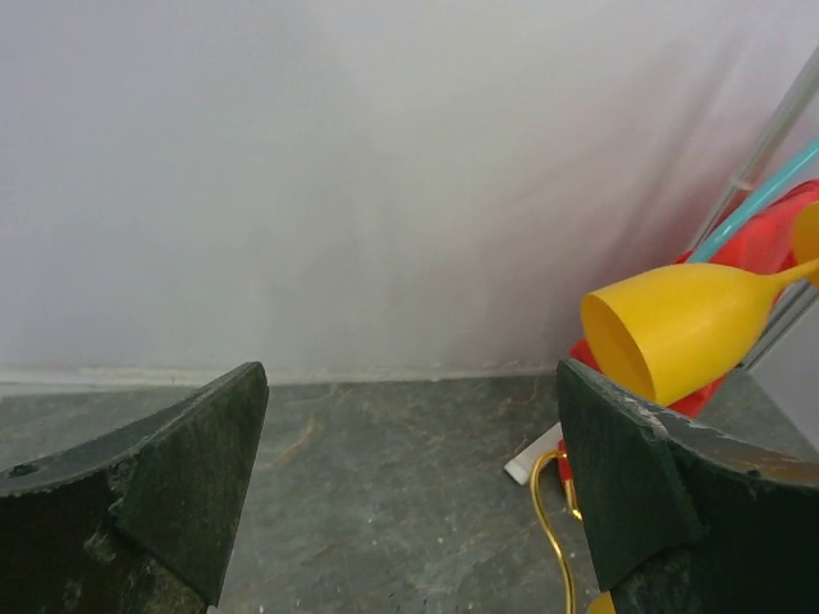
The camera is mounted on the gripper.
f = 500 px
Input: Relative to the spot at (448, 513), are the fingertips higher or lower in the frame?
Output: higher
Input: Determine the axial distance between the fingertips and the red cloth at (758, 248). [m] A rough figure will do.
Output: 0.21 meters
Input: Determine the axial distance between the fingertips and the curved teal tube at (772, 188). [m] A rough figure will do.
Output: 0.21 meters
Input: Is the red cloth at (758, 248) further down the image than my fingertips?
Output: no
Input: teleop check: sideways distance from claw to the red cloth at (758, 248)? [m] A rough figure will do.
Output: right 0.28 meters
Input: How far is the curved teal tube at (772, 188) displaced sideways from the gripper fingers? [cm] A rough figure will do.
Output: right 26 centimeters
